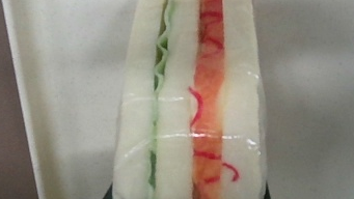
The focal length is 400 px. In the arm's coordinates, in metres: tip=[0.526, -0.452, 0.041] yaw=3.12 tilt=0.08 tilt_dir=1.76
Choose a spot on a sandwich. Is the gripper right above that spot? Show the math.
Sandwich: at (191, 143)
Spot straight below the gripper: (197, 151)
Offset right in the picture ~ 0.002 m
Offset up in the picture ~ 0.037 m
Picture right, in the arm's axes = (cos(yaw), sin(yaw)) = (cos(3.12), sin(3.12)) = (-1.000, 0.022)
Picture up, in the arm's axes = (-sin(yaw), cos(yaw)) = (-0.022, -1.000)
Move = offset right * picture right + offset up * picture up = 0.002 * (-1.000, 0.022) + 0.037 * (-0.022, -1.000) = (-0.003, -0.037) m
New position = tip + move = (0.526, -0.452) + (-0.003, -0.037) = (0.523, -0.489) m
Distance to move = sqrt((-0.003)**2 + (-0.037)**2) = 0.037 m
Lined up (within 0.02 m)? 0.037 >= 0.02, so no
